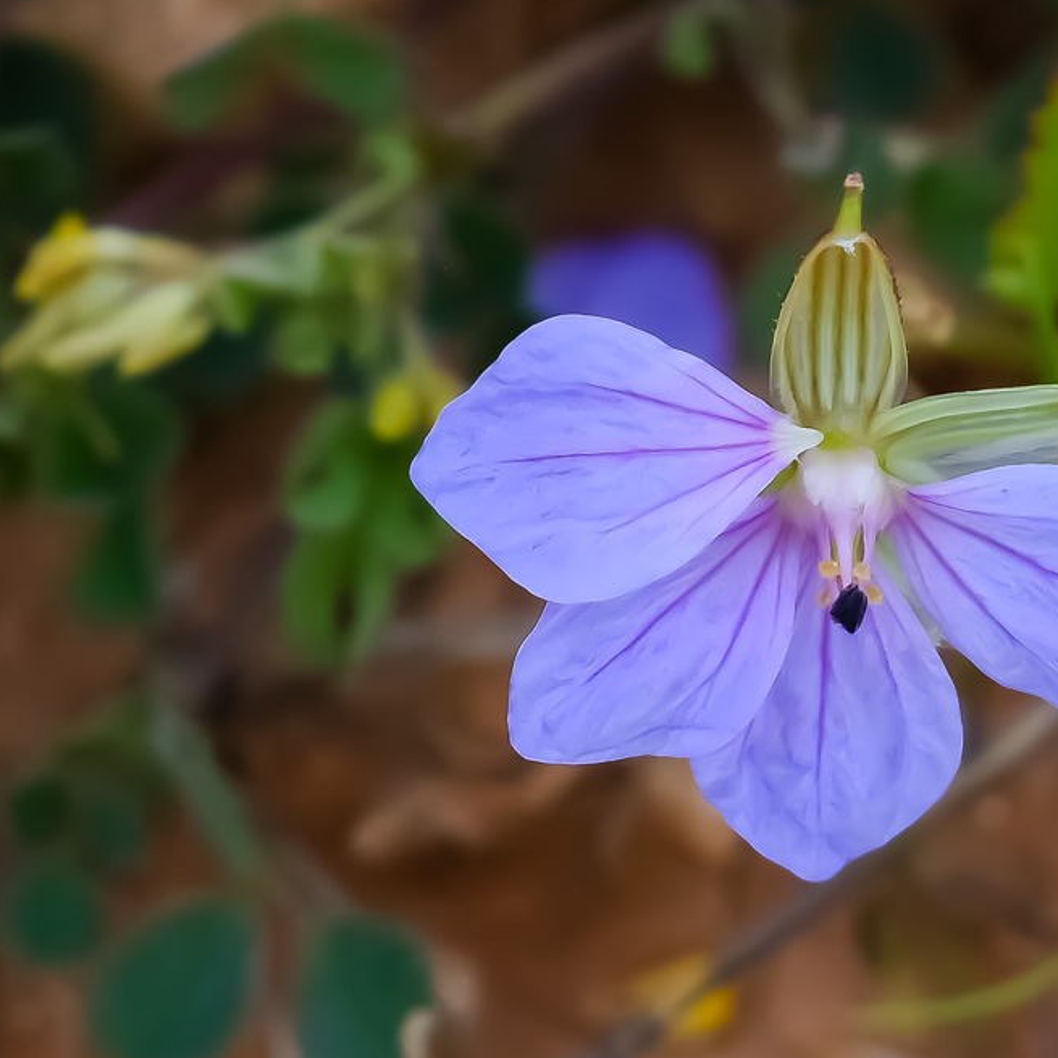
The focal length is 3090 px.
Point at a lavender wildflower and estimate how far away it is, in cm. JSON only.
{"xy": [800, 558], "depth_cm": 13.0}
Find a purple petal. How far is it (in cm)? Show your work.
Position in the image: (601, 459)
Opposite edges: (415, 475), (816, 438)
Apparent size = sqrt((816 - 415)^2 + (475 - 438)^2) = 403 px
Physical size: about 1.6 cm
Distance = focal length * physical size / apparent size = 3090 * 1.6 / 403 = 12.3 cm
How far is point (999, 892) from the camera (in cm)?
17.2
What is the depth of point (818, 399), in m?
0.127
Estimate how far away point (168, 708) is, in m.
0.168
